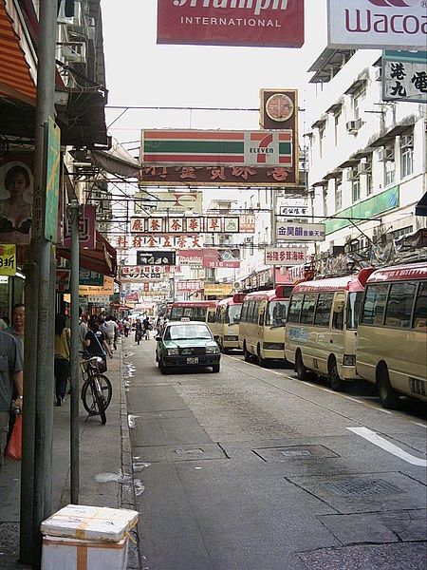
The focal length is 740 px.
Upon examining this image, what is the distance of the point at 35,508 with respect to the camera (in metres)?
4.86

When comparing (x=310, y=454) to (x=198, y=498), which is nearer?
(x=198, y=498)

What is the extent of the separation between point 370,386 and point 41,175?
44.0 feet

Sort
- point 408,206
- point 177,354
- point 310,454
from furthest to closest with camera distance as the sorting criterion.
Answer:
point 408,206 > point 177,354 > point 310,454

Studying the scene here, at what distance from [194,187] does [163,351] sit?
18.9ft

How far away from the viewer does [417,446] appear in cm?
947

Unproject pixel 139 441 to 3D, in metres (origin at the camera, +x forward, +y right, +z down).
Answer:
(10.79, -1.08, 2.27)

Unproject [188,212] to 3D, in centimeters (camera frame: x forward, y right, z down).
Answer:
(3117, -106, -305)

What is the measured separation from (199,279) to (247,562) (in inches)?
2618

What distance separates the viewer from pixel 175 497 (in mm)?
7398

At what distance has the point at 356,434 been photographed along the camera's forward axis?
34.2 ft

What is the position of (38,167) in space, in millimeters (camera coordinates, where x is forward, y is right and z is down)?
(4828, -1141, -764)

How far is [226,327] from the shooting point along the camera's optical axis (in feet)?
110

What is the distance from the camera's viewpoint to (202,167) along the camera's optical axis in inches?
704

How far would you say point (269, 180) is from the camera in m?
18.1

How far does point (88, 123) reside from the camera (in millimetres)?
7488

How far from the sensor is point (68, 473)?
810 centimetres

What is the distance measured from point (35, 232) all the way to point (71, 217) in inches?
69.0

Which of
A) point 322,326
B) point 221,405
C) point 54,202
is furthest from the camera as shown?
point 322,326

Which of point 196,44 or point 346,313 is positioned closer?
point 196,44

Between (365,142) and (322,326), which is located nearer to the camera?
(322,326)

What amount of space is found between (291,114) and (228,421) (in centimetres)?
992

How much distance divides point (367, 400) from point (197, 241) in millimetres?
20423
